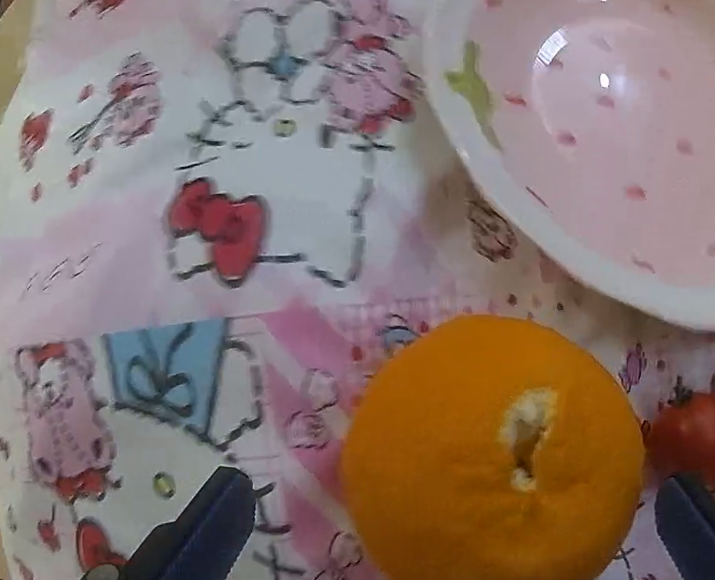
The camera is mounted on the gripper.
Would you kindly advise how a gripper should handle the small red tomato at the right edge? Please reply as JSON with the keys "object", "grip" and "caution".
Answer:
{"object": "small red tomato", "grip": "close gently around its sides with light force", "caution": "avoid squeezing hard, as the skin could split"}
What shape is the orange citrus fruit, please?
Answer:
Round, slightly flattened
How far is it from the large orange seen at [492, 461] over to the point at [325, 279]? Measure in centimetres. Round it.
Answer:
Just about 8 centimetres.
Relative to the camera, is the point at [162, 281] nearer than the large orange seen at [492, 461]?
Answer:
No
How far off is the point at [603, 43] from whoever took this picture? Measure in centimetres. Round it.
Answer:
I'd estimate 18 centimetres.
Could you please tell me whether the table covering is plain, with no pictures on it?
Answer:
No, it is printed with cartoon pictures.
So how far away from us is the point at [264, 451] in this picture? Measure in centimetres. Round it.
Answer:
15 centimetres.
